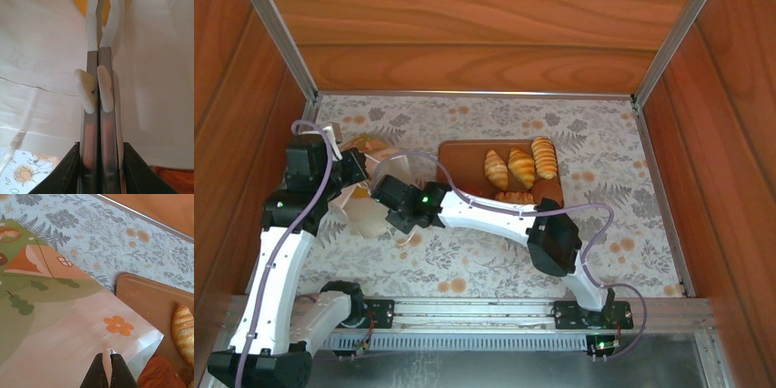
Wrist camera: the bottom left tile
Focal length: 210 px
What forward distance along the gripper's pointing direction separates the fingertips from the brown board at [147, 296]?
36.4cm
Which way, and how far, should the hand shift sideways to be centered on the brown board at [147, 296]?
9.5cm to the right
